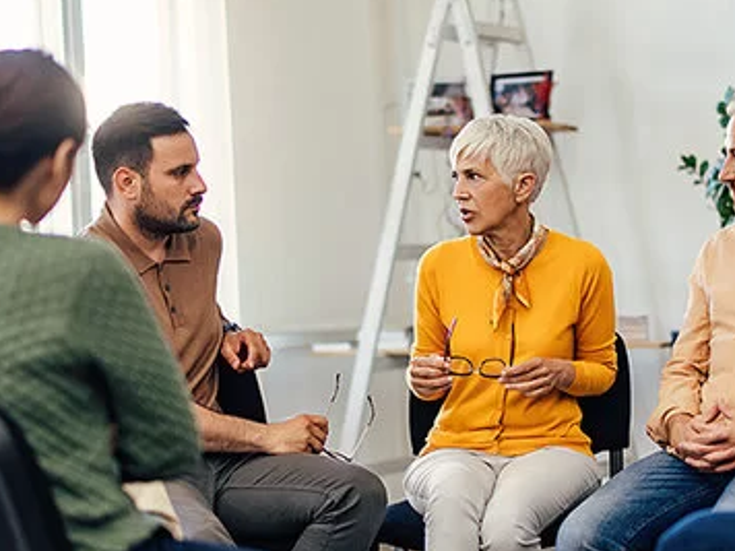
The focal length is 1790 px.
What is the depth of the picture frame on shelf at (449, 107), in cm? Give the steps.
Edge pixels: (455, 81), (455, 133)
Real span ≈ 16.6 cm
Span in the image = 133 - 81 = 52 px
Distance from the camera = focal length · real span / span in the image = 1790 · 16.6 / 52 = 571.4 cm
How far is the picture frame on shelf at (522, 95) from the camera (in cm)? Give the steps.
Edge pixels: (490, 95), (552, 95)
Real span ≈ 19.2 cm
Span in the image = 552 - 490 = 62 px
Distance from the camera = focal length · real span / span in the image = 1790 · 19.2 / 62 = 554.3 cm
